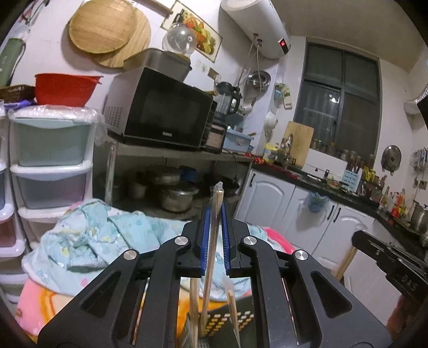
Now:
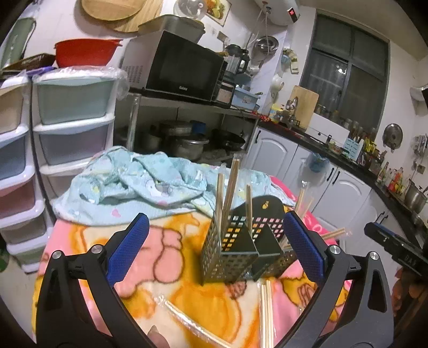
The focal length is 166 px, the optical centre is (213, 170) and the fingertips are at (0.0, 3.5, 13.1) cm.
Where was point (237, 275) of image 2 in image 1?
out of view
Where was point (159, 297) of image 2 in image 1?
out of view
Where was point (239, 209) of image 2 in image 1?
[221, 308]
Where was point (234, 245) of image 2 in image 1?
[216, 335]
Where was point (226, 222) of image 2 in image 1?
[205, 318]
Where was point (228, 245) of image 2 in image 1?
[210, 334]
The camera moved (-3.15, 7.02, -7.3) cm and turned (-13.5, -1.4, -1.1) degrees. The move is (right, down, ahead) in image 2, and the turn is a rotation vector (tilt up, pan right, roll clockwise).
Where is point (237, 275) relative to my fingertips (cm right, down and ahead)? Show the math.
Match in image 1: out of view, so can't triangulate
Depth by eye ≈ 24.5 cm
Right of the camera ≈ 4.2 cm
Down from the camera ≈ 18.2 cm
From the fingertips = (right, down, depth) - fingertips = (4.2, 18.2, 24.5) - (0.0, 3.5, 13.1) = (4.2, 14.7, 11.4) cm
Is that point where the fingertips would close? no
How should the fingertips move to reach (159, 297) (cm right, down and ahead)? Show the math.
Match in image 1: out of view, so can't triangulate
Depth by eye ≈ 19.6 cm
Right of the camera ≈ -8.7 cm
Down from the camera ≈ 20.3 cm
From the fingertips = (right, down, depth) - fingertips = (-8.7, 20.3, 19.6) - (0.0, 3.5, 13.1) = (-8.7, 16.8, 6.5) cm
Is that point where the fingertips would close? no
